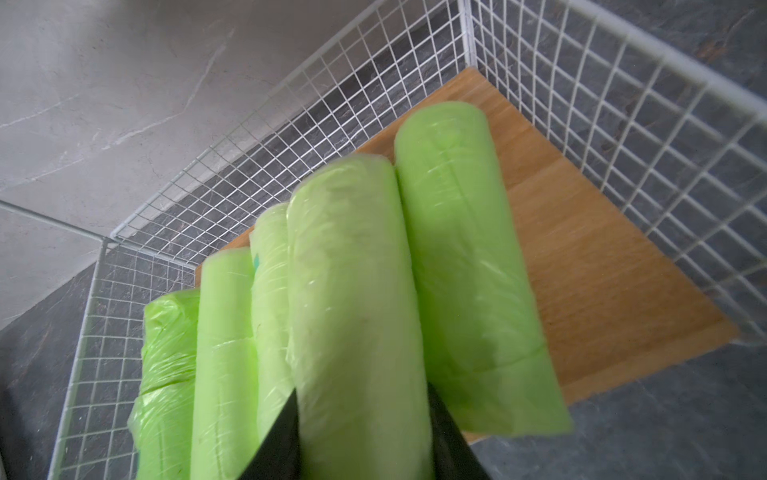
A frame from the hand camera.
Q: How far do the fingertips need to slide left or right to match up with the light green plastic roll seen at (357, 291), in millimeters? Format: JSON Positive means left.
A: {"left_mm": 4}
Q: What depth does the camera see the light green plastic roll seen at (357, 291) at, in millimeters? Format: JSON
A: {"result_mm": 75}
